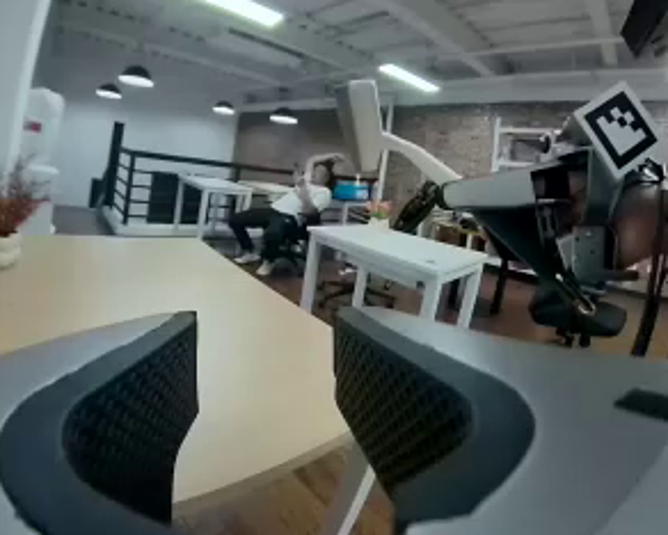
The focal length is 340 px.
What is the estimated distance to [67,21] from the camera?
3007 mm

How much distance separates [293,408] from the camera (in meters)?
0.563

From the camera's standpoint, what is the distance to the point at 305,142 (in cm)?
520.9

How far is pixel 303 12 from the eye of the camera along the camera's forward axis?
3385 mm

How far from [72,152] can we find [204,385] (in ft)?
19.795

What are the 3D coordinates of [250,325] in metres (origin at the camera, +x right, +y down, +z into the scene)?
(-0.181, 0.135, 0.787)

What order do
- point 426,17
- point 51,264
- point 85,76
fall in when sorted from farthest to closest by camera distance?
point 85,76 > point 426,17 > point 51,264

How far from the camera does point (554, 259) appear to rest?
289 mm

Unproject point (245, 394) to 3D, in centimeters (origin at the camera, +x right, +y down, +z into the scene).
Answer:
(-13.4, 20.9, 56.8)

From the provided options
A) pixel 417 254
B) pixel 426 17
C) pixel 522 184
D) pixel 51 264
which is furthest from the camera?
pixel 426 17

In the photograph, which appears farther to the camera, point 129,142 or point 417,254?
point 129,142

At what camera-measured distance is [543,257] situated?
295mm

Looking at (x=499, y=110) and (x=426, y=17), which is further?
(x=499, y=110)

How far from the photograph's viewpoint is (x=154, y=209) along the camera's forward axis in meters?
3.953

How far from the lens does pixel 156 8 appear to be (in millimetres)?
3221

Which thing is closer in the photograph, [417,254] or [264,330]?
[264,330]

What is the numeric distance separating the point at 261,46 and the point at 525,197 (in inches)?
188.48

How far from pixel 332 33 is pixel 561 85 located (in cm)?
328.4

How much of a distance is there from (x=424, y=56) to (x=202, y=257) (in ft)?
14.585

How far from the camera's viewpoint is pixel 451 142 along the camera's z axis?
201.92 inches

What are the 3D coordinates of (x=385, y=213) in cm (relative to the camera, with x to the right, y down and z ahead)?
(31.8, -31.7, 213.7)

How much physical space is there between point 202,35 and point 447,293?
4815mm

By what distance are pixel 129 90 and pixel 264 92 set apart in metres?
2.310
